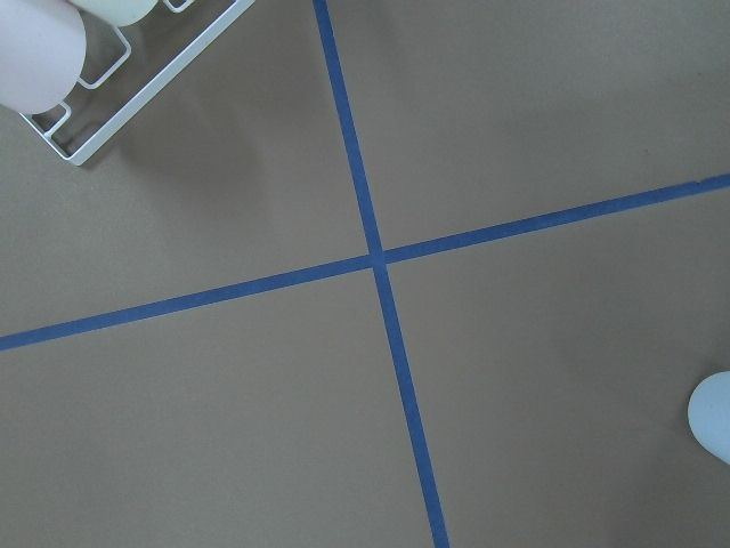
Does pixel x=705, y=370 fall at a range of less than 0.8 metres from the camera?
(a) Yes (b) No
(a) Yes
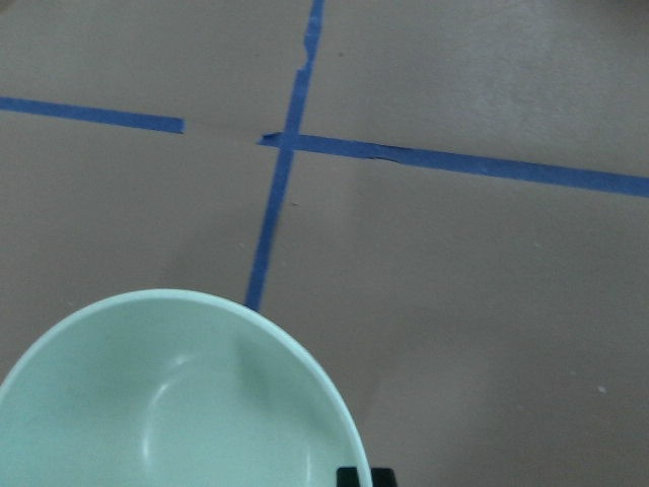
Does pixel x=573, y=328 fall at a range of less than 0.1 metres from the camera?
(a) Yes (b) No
(b) No
